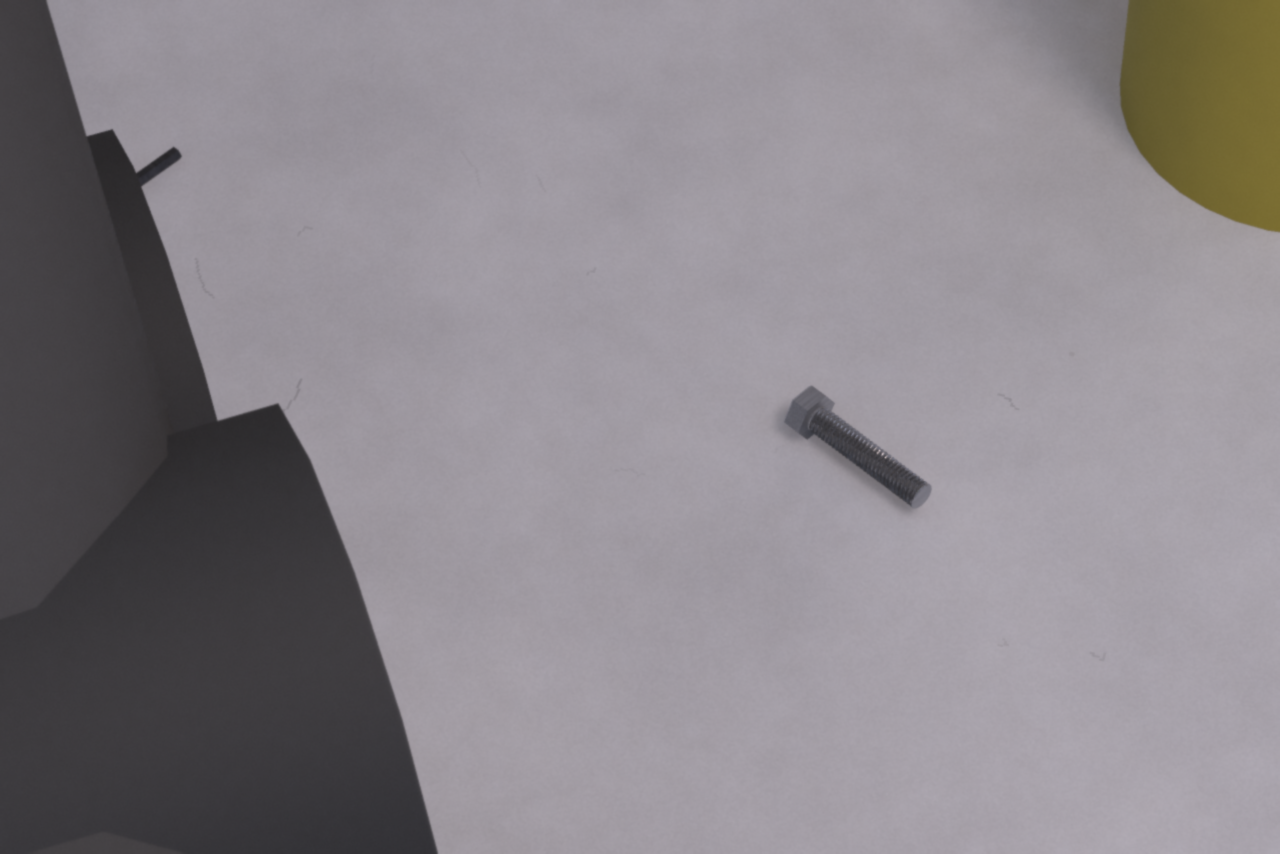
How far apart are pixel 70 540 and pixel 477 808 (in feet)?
0.92

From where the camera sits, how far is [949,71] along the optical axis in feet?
2.72

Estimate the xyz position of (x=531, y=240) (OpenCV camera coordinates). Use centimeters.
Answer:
(-2.3, -4.0, 80.2)

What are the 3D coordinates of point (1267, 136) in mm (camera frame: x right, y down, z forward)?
(129, -60, 778)

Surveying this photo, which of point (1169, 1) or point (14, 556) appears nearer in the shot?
point (14, 556)

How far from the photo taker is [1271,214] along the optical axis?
31.28 inches

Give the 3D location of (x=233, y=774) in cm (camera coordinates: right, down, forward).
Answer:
(-4.6, 4.0, 43.1)

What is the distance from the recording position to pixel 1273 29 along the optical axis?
75.4 centimetres

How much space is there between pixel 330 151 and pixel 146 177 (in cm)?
4.0

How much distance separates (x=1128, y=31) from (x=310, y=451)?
19.6 centimetres

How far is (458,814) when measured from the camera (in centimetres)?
71.2

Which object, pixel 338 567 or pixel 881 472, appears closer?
pixel 338 567

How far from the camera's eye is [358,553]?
75.1 centimetres

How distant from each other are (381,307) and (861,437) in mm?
108

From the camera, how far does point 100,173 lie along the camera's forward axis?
553 millimetres

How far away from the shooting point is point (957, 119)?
32.31 inches

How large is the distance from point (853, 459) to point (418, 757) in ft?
0.35

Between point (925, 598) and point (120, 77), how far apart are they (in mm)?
224

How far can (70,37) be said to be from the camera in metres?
0.84

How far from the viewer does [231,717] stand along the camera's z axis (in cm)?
43.3

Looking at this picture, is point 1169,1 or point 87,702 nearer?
point 87,702
